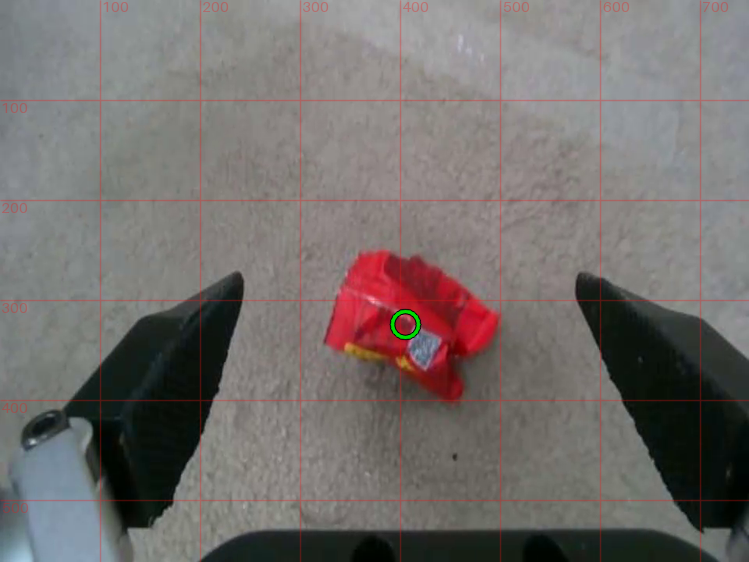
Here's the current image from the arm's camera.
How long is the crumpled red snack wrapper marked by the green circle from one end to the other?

7.1 cm

